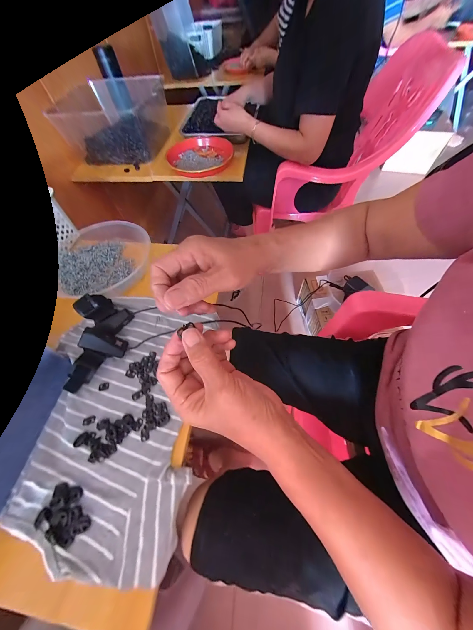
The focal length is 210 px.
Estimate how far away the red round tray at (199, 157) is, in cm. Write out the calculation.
Endpoints: (165, 156), (233, 156)
Actual span ≈ 22.2 cm
Span in pixels = 233 − 165 = 68 px
Depth = focal length × actual span ÷ span in pixels = 210 × 22.2 ÷ 68 = 68.6 cm
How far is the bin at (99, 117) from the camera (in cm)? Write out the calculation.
Endpoints: (44, 114), (167, 114)
Actual span ≈ 43.1 cm
Span in pixels = 167 − 44 = 123 px
Depth = focal length × actual span ÷ span in pixels = 210 × 43.1 ÷ 123 = 73.6 cm
